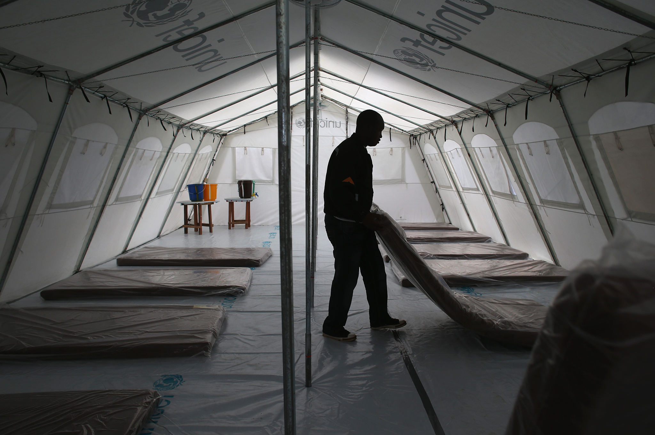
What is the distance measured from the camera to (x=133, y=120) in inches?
172

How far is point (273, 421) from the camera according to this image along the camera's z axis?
1.70 metres

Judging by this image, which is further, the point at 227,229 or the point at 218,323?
the point at 227,229

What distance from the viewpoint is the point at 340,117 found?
8.62 m

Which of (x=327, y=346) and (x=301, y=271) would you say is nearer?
(x=327, y=346)

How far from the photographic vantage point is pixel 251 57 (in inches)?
161

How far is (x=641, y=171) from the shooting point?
2.81 m

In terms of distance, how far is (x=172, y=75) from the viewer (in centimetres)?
368

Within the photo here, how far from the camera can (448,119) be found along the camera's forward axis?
5.60m

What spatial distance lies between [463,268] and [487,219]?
2462 millimetres

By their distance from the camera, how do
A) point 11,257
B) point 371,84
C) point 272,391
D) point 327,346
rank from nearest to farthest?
point 272,391 < point 327,346 < point 11,257 < point 371,84

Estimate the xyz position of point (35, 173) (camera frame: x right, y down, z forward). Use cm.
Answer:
(-250, -38, 314)

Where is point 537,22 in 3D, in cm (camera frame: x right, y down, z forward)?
(133, -123, 231)

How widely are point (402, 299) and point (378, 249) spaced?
1.01 metres

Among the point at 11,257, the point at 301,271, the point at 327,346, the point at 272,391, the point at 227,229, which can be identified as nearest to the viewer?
the point at 272,391

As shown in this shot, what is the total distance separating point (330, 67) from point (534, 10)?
382 cm

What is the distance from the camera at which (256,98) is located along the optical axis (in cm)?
612

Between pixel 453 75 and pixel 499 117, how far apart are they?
116 centimetres

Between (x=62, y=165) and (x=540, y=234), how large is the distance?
17.7ft

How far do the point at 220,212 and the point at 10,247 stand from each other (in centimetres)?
539

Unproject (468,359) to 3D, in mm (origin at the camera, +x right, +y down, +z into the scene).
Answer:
(871, 879, 2273)

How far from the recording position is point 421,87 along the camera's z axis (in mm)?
4469

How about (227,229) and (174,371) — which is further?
(227,229)
